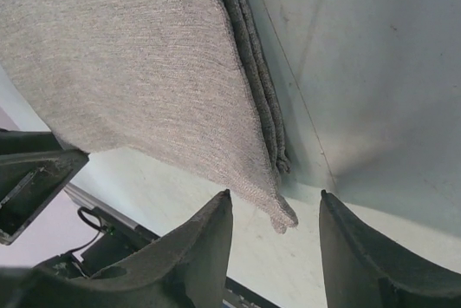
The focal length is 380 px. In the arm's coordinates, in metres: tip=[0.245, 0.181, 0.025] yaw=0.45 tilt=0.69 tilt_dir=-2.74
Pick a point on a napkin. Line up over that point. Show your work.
Napkin: at (125, 62)
Where the gripper would land: (278, 195)
Offset right in the image ≈ -0.105 m
Offset up in the image ≈ 0.013 m
Image right, in the arm's axes = (cos(yaw), sin(yaw)) = (cos(0.45), sin(0.45)) = (0.900, 0.435)
Image up, in the arm's axes = (-sin(yaw), cos(yaw)) = (-0.435, 0.900)
Move = offset right * image right + offset up * image up = -0.105 * (0.900, 0.435) + 0.013 * (-0.435, 0.900) = (-0.100, -0.034) m
Target = tip + move = (0.245, 0.181) + (-0.100, -0.034) = (0.145, 0.147) m
Distance to move = sqrt((-0.100)^2 + (-0.034)^2) = 0.106 m
Already lined up (within 0.02 m)? 0.106 >= 0.02, so no
